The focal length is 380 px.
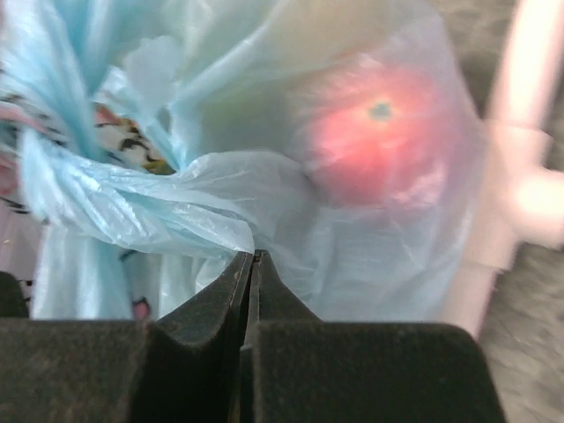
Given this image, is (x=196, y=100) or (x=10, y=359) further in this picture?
(x=196, y=100)

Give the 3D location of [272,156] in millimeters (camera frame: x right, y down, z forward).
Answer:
(-4, -24, 163)

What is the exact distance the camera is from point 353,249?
171 mm

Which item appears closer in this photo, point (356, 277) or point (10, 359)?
point (10, 359)

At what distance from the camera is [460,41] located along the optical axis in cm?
21.7

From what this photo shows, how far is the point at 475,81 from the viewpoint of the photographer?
8.34 inches

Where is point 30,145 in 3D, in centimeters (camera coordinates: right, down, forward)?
(-9.9, -2.6, 14.6)

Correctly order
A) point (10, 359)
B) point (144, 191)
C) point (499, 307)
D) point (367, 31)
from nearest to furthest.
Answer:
point (10, 359) < point (144, 191) < point (367, 31) < point (499, 307)

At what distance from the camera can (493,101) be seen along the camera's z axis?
0.183 m

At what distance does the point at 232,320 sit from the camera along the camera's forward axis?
79 mm

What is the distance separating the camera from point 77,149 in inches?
5.94

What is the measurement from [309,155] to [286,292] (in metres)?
0.091

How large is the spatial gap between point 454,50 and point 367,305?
154 millimetres

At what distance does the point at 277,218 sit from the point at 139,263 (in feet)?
0.220

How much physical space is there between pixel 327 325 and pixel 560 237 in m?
0.173

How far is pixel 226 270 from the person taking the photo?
0.381 ft

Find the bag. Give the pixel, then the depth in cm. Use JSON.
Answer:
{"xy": [179, 199], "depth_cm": 13.9}

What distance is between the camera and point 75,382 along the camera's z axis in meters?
0.029
